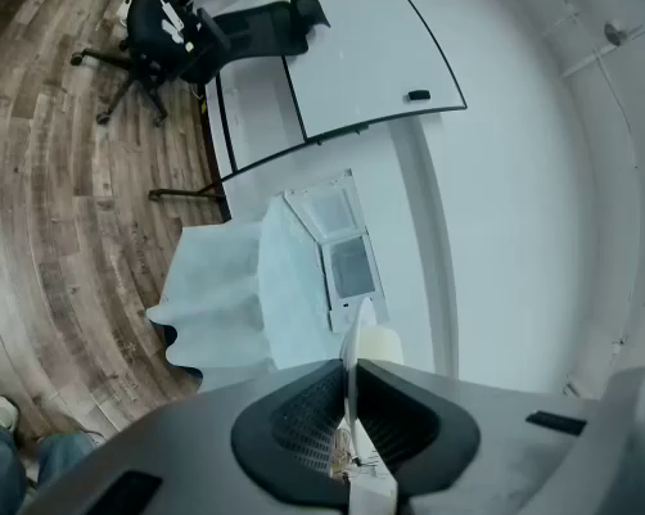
extra camera distance the surface at [271, 189] compared to the surface at [451, 179] - 36.6 centimetres
3D distance between the surface at [208, 314] and the surface at [258, 129] - 134.6 centimetres
the surface at [494, 184] or the surface at [258, 129] farther away - The surface at [258, 129]
lens-to-surface at [306, 123] distance - 90.7 centimetres
